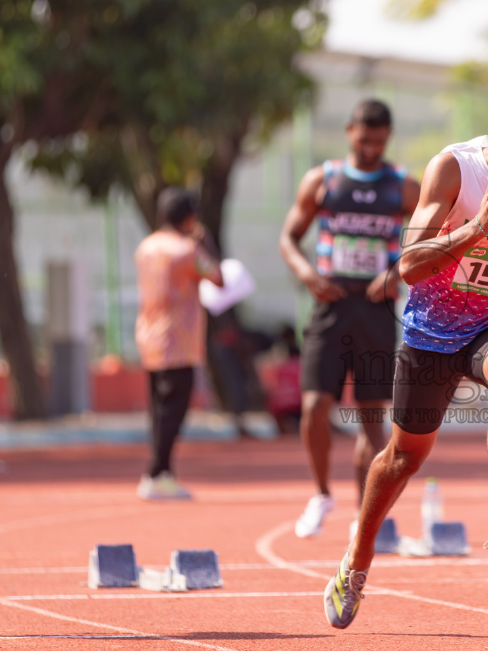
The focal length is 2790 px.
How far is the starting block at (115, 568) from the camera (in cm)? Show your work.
Edges: (88, 565), (136, 566)
Real size ≈ 21.7 cm
Apparent size = √((136 - 88)² + (566 - 565)²) = 48 px
Distance = focal length · real size / apparent size = 2790 · 21.7 / 48 = 1261.3 cm
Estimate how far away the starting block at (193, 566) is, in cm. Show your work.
Edges: (170, 565), (218, 565)
Real size ≈ 21.7 cm
Apparent size = 218 - 170 = 48 px
Distance = focal length · real size / apparent size = 2790 · 21.7 / 48 = 1261.3 cm
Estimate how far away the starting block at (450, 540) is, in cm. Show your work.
Edges: (431, 547), (470, 547)
Real size ≈ 20.4 cm
Apparent size = 470 - 431 = 39 px
Distance = focal length · real size / apparent size = 2790 · 20.4 / 39 = 1459.4 cm
